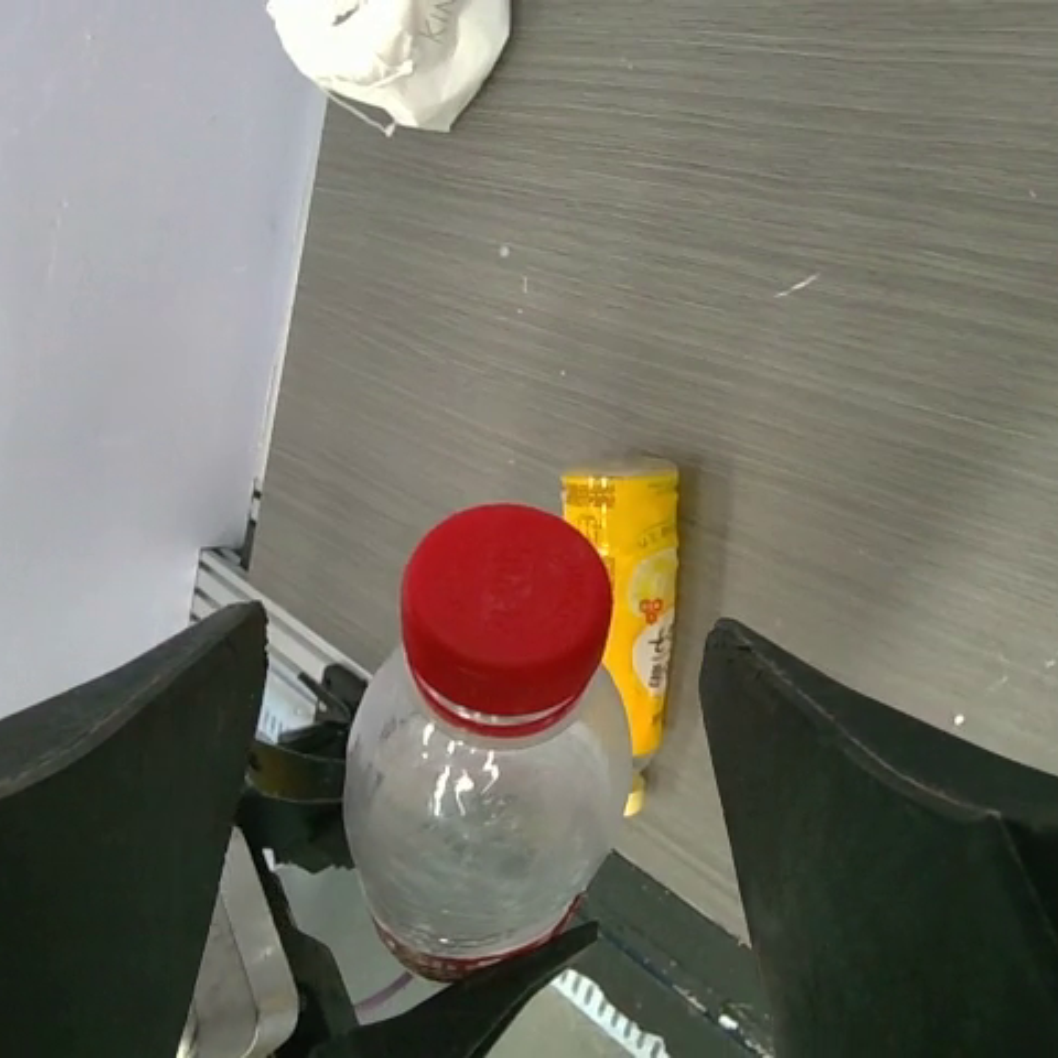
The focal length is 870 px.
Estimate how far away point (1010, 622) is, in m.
0.413
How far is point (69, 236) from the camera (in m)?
0.656
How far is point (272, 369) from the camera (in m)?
0.812
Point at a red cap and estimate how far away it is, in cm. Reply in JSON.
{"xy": [508, 600], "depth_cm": 12.5}
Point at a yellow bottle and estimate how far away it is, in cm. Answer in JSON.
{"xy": [620, 505], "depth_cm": 47.4}
